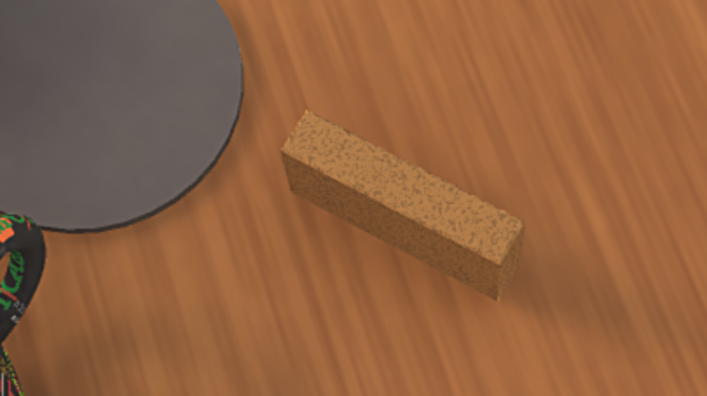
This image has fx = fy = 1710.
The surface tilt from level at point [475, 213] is 0 degrees.
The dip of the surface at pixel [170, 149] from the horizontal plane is 0 degrees.
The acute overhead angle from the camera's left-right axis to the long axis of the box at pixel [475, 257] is 30 degrees.
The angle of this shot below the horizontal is 68 degrees.
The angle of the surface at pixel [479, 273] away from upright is 0 degrees.
